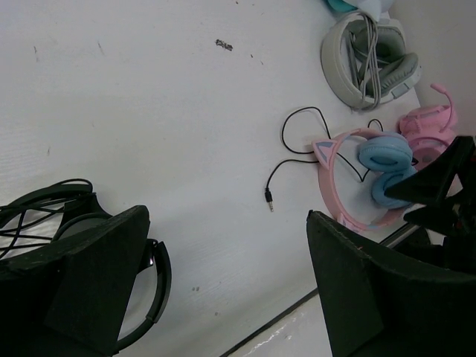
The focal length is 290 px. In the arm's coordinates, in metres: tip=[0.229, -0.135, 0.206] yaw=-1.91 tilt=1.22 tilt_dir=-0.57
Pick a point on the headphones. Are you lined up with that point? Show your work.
Headphones: at (385, 152)
Spot straight below the gripper: (133, 238)
Error right in the image ≈ 0.391 m
Error up in the image ≈ 0.161 m
Image right, in the arm's axes = (cos(yaw), sin(yaw)) = (cos(-1.91), sin(-1.91)) = (-0.333, -0.943)
Image up, in the arm's axes = (-sin(yaw), cos(yaw)) = (0.943, -0.333)
Move = error right * image right + error up * image up = 0.391 * (-0.333, -0.943) + 0.161 * (0.943, -0.333) = (0.022, -0.422) m
Goal = tip + move = (0.229, -0.135) + (0.022, -0.422) = (0.251, -0.557) m
Distance to move = sqrt(0.022^2 + (-0.422)^2) = 0.423 m
Lined up (within 0.02 m)? 0.423 >= 0.02, so no
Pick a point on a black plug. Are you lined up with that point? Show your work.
Black plug: at (268, 196)
Spot straight below the gripper: (133, 238)
Error right in the image ≈ 0.179 m
Error up in the image ≈ 0.067 m
Image right, in the arm's axes = (cos(yaw), sin(yaw)) = (cos(-1.91), sin(-1.91)) = (-0.333, -0.943)
Image up, in the arm's axes = (-sin(yaw), cos(yaw)) = (0.943, -0.333)
Move = error right * image right + error up * image up = 0.179 * (-0.333, -0.943) + 0.067 * (0.943, -0.333) = (0.004, -0.191) m
Goal = tip + move = (0.229, -0.135) + (0.004, -0.191) = (0.233, -0.326) m
Distance to move = sqrt(0.004^2 + (-0.191)^2) = 0.191 m
Lined up (within 0.02 m)? 0.191 >= 0.02, so no
